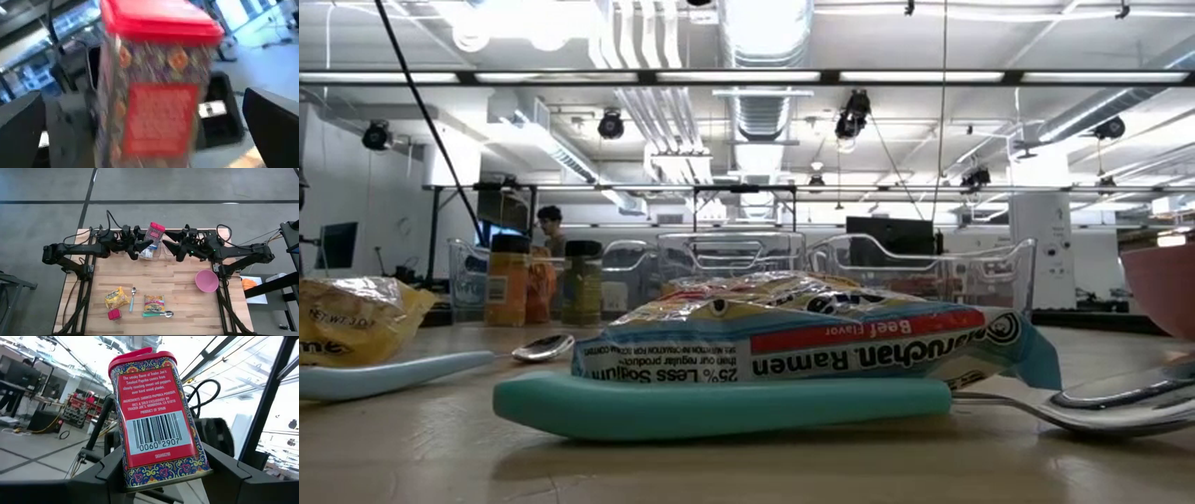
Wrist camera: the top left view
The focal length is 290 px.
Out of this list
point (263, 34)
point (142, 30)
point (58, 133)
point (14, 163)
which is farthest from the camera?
point (263, 34)

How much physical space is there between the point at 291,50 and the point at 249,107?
13.527ft

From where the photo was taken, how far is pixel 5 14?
4050 mm

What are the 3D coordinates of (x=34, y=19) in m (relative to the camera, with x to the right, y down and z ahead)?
(-1.760, -0.987, 4.196)

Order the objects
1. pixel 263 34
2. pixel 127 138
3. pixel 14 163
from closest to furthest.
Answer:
pixel 14 163, pixel 127 138, pixel 263 34

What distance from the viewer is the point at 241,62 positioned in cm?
444.3

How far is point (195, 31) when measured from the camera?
0.111 m

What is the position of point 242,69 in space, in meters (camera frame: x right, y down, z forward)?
(1.294, -0.213, 4.144)

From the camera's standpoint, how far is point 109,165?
0.435 ft

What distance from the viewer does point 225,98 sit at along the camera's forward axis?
0.244 metres

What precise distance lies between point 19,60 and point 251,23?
3780 mm

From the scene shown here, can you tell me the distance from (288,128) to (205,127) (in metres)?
0.154

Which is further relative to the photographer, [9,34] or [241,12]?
[241,12]

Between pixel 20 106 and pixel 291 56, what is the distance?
158.07 inches

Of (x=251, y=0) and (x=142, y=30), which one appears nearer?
(x=142, y=30)

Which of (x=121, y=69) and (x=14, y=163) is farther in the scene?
(x=121, y=69)

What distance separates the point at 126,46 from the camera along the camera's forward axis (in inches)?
4.22

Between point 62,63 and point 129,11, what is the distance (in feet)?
0.712

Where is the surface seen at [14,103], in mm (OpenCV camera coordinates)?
(-43, 6, 89)

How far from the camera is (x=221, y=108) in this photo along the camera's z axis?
0.805ft

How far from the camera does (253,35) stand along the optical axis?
4.907 m

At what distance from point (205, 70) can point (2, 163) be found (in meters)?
0.081

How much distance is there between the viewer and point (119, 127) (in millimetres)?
124
